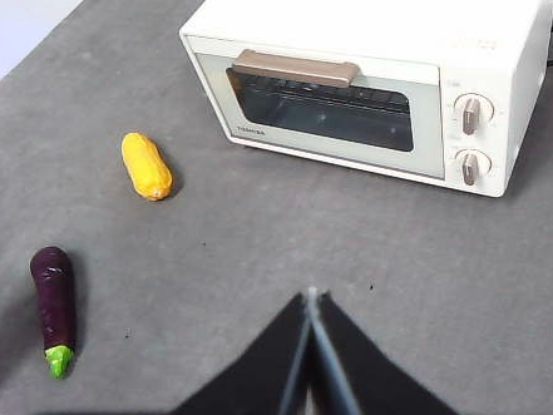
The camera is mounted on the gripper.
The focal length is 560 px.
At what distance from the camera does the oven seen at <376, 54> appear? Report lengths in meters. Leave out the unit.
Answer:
0.524
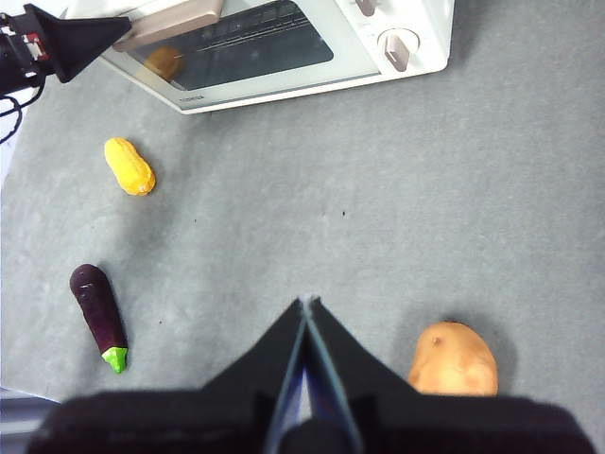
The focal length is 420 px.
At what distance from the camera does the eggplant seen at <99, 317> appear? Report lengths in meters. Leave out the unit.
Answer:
0.554
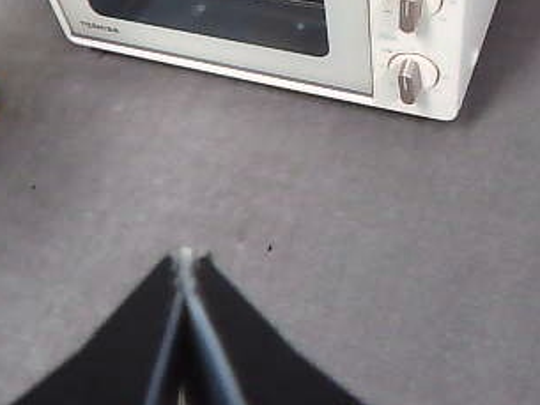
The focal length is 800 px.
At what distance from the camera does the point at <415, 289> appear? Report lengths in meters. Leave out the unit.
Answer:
0.587
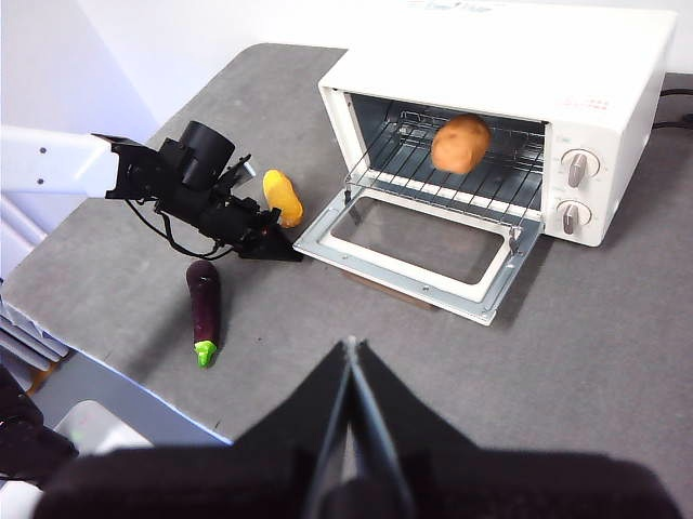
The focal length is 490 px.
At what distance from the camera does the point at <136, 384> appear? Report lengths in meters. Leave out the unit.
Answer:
0.656
